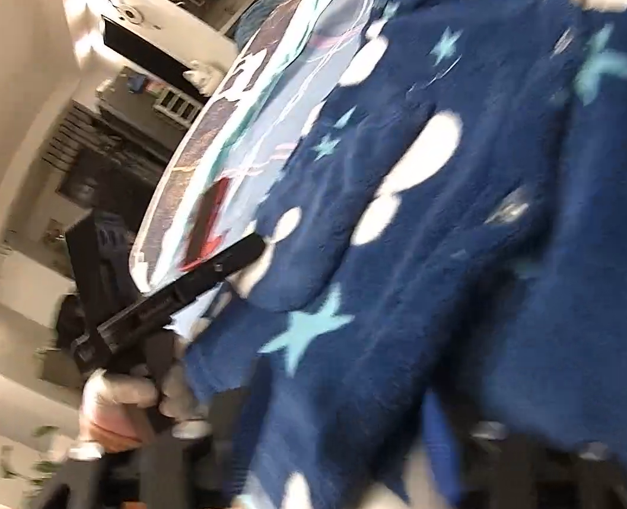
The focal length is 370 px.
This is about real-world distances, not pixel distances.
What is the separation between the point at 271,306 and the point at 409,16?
270 mm

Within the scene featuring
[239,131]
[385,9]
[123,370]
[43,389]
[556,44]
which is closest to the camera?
[556,44]

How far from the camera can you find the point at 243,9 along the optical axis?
2.97m

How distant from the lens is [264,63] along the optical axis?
2.731 feet

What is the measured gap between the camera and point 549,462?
61 millimetres

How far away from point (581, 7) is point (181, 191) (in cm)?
79.0

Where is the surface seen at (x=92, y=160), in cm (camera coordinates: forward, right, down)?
(460.8, -330.9, -142.1)

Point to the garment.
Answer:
(544, 189)

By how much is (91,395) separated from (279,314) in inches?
7.43

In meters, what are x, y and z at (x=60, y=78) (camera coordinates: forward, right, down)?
(3.391, -3.226, -2.235)

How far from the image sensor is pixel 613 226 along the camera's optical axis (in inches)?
2.92

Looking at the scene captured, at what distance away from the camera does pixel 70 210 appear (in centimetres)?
468.1

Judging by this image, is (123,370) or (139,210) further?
(139,210)

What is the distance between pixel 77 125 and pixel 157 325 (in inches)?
220.74

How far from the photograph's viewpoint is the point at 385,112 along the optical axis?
0.23 m

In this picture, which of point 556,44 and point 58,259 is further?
point 58,259

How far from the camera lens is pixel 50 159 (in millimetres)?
4334

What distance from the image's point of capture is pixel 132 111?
4014 mm
